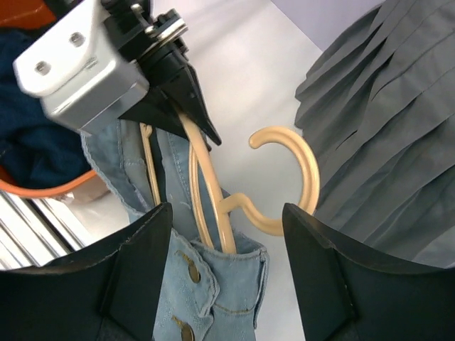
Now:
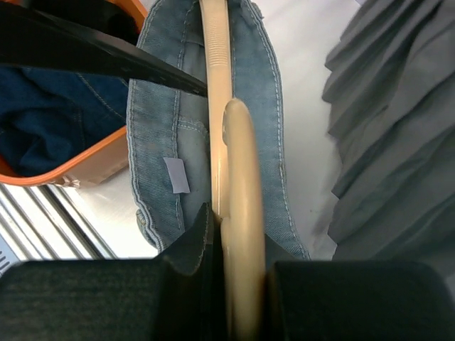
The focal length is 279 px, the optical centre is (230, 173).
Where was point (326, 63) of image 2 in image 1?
[296, 95]
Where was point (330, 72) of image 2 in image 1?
[299, 102]
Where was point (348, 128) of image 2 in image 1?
[319, 151]
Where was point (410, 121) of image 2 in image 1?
[375, 143]
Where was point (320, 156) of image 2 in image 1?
[295, 175]
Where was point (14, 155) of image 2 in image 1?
[21, 169]
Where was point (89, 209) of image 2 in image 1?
[82, 226]
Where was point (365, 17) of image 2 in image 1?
[328, 61]
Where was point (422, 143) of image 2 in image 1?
[387, 158]
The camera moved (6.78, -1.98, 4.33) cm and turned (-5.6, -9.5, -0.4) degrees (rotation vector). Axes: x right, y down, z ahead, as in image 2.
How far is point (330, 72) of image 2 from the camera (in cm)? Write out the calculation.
In image 1: (299, 102)
Lens distortion: small
With the camera's turn undone = (299, 102) rotated by (5.6, 9.5, 0.4) degrees = (354, 68)
Shift in x = 354 - 330 = 24 px
Pixels from centre = 354 - 230 = 124 px
Depth = (focal length · move right - pixels from centre · move ahead) / shift = (279 · 6.78 - 124 · 4.33) / 24 = (1891.62 - 536.92) / 24 = 1354.7 / 24 = 56.4 cm
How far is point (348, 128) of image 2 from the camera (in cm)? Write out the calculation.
In image 1: (319, 151)
Lens distortion: small
With the camera's turn undone = (319, 151) rotated by (5.6, 9.5, 0.4) degrees = (375, 121)
Shift in x = 375 - 348 = 27 px
Pixels from centre = 375 - 230 = 145 px
Depth = (focal length · move right - pixels from centre · move ahead) / shift = (279 · 6.78 - 145 · 4.33) / 27 = (1891.62 - 627.85) / 27 = 1263.77 / 27 = 46.8 cm
